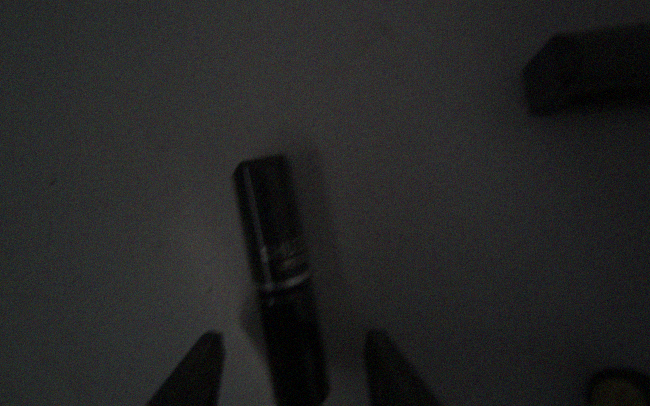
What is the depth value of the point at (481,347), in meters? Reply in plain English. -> It's roughly 0.098 m from the lens.
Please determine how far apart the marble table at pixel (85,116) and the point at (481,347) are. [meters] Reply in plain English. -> It's about 0.177 m.
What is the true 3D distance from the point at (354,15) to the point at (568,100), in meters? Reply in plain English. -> Looks like 0.067 m.
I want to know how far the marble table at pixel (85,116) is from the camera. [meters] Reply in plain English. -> I'd estimate 0.107 m.
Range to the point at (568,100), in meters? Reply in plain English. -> About 0.080 m.
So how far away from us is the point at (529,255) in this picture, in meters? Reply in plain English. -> It's 0.095 m away.
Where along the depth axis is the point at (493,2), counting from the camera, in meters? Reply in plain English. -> That's 0.090 m.
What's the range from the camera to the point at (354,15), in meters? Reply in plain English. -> Close to 0.094 m.
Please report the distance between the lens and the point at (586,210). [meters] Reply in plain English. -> It's 0.092 m away.
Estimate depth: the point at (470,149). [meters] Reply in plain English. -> The camera is 0.094 m from the point at (470,149).
